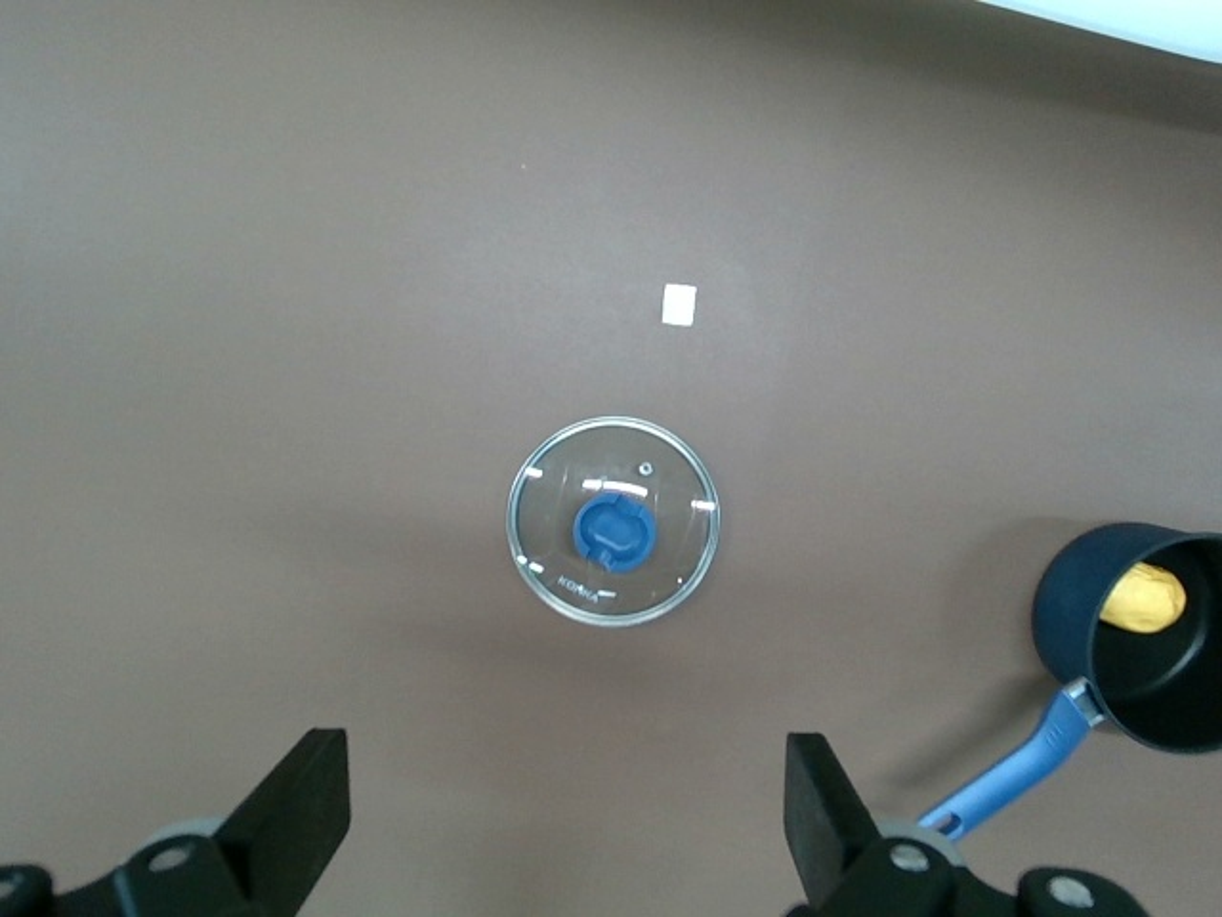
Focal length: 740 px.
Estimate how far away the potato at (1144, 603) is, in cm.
59.4
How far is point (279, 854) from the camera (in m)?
0.120
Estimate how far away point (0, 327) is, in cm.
57.5
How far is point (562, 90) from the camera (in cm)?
56.8
